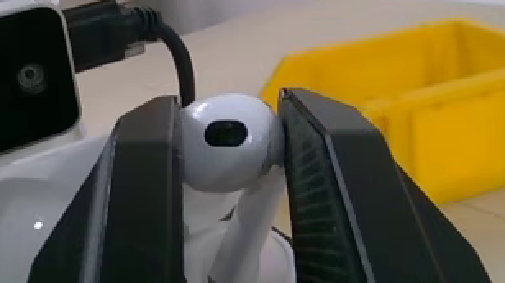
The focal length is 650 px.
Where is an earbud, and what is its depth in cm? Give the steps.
Location: (232, 141)
Edge pixels: (232, 94), (232, 192)
Size in the image = 192 - 94 = 98 px
Actual size ≈ 1.5 cm
Depth = focal length · actual size / size in the image = 650 · 1.5 / 98 = 9.9 cm
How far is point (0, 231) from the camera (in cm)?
14.3
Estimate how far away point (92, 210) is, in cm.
6.9
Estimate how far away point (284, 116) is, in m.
0.097
